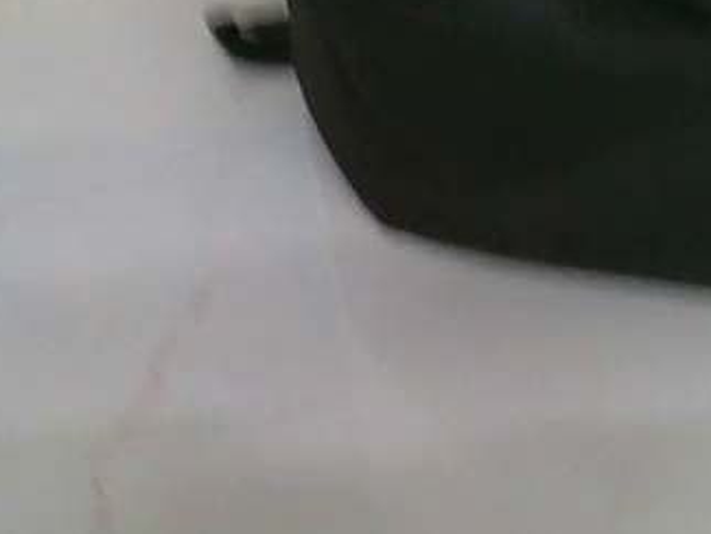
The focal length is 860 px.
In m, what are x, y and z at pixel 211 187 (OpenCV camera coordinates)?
(-0.052, -0.029, 0.310)

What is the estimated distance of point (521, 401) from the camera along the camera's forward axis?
23.1 cm

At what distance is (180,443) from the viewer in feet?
0.775

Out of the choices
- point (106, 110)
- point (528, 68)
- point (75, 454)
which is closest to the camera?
point (528, 68)

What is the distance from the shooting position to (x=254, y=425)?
237 mm

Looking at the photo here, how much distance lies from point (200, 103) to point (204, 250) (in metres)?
0.086

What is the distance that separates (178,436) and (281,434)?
0.095 feet

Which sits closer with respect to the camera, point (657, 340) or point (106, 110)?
point (657, 340)

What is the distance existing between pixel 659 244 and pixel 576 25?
0.069 meters

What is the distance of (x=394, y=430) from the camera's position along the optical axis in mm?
230

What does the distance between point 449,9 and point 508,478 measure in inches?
4.56

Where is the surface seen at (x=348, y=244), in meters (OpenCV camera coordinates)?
(-0.002, -0.008, 0.281)

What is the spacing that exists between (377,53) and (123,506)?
135mm

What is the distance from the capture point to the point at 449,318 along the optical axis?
10.00 inches

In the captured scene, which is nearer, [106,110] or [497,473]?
[497,473]

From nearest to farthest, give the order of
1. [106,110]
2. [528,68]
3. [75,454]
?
[528,68] < [75,454] < [106,110]

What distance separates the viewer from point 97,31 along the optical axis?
401mm

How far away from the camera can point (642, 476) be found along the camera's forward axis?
0.694ft

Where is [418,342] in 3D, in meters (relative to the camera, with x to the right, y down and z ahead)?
(0.018, 0.022, 0.250)

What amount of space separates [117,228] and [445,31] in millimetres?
149

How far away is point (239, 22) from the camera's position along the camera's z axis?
37.1 centimetres

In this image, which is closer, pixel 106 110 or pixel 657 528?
pixel 657 528

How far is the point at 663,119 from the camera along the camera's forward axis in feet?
0.638
